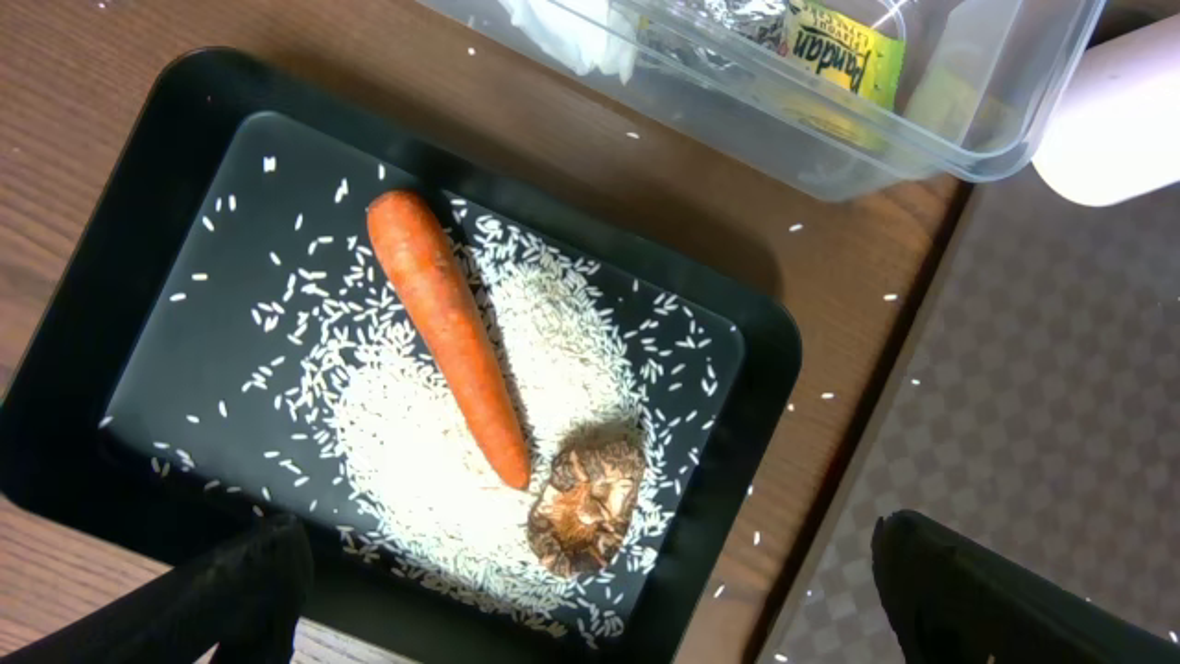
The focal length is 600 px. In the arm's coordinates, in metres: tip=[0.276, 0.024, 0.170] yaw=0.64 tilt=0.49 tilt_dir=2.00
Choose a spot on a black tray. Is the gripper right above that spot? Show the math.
Black tray: at (76, 476)
Spot straight below the gripper: (546, 415)
Gap right in the picture ~ -0.192 m
Gap up in the picture ~ -0.024 m
Picture right, in the arm's axes = (cos(yaw), sin(yaw)) = (cos(0.64), sin(0.64)) = (0.802, 0.597)
Picture up, in the arm's axes = (-sin(yaw), cos(yaw)) = (-0.597, 0.802)
Move = gap right * picture right + gap up * picture up = -0.192 * (0.802, 0.597) + (-0.024) * (-0.597, 0.802) = (-0.140, -0.134) m
Goal = tip + move = (0.276, 0.024) + (-0.140, -0.134) = (0.136, -0.110) m
Distance to move = sqrt((-0.140)**2 + (-0.134)**2) = 0.194 m
Lined up (within 0.02 m)? 0.194 >= 0.02, so no
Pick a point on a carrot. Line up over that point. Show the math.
Carrot: at (412, 248)
Spot straight below the gripper: (546, 415)
Gap right in the picture ~ -0.055 m
Gap up in the picture ~ 0.070 m
Picture right, in the arm's axes = (cos(yaw), sin(yaw)) = (cos(0.64), sin(0.64)) = (0.802, 0.597)
Picture up, in the arm's axes = (-sin(yaw), cos(yaw)) = (-0.597, 0.802)
Move = gap right * picture right + gap up * picture up = -0.055 * (0.802, 0.597) + 0.070 * (-0.597, 0.802) = (-0.086, 0.023) m
Goal = tip + move = (0.276, 0.024) + (-0.086, 0.023) = (0.190, 0.047) m
Distance to move = sqrt((-0.086)**2 + 0.023**2) = 0.089 m
Lined up already (within 0.02 m)? 0.089 >= 0.02, so no
